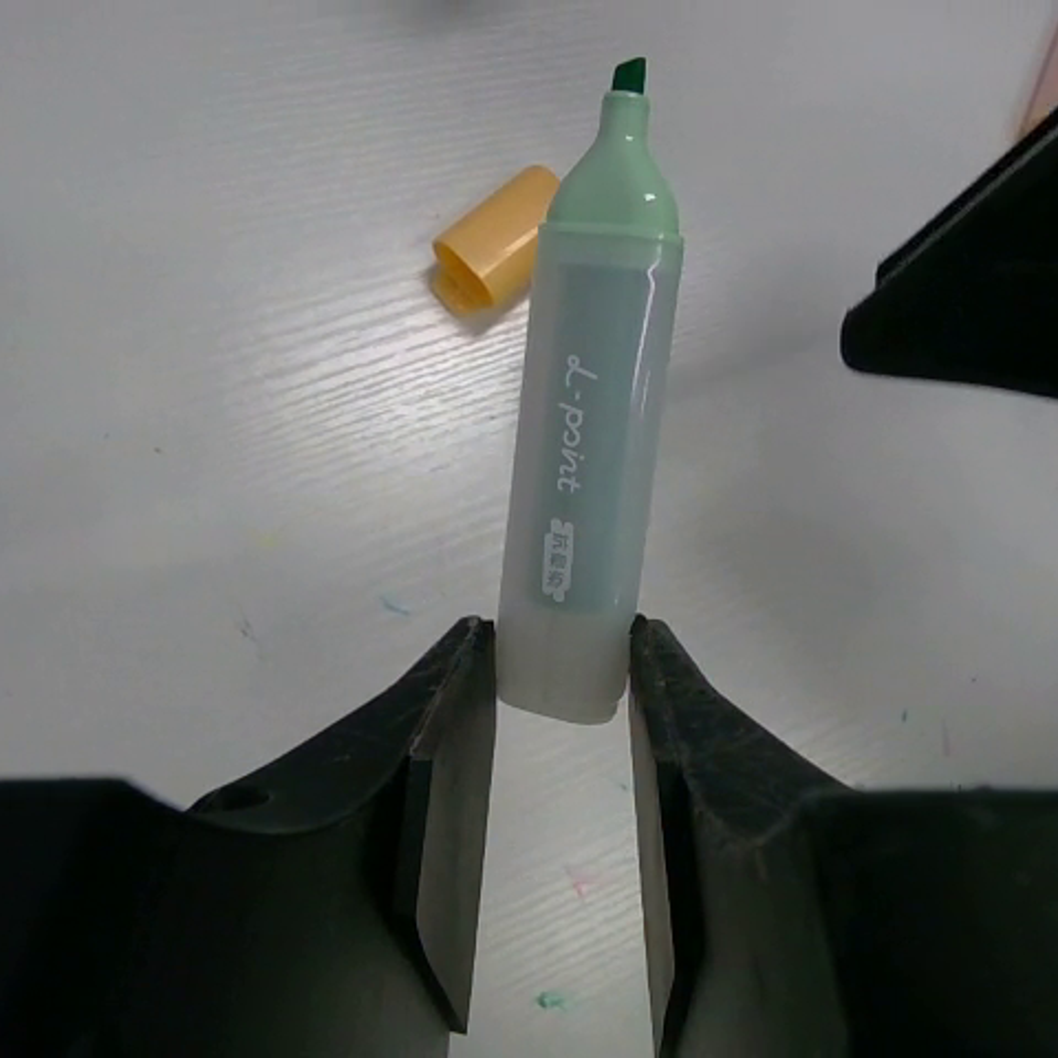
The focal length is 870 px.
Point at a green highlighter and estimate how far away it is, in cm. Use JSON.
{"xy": [607, 243], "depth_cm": 12.5}
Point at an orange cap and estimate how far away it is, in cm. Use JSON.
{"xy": [486, 254], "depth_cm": 22.5}
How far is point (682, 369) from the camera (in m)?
0.257
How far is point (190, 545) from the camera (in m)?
0.207
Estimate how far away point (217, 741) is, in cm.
20.2
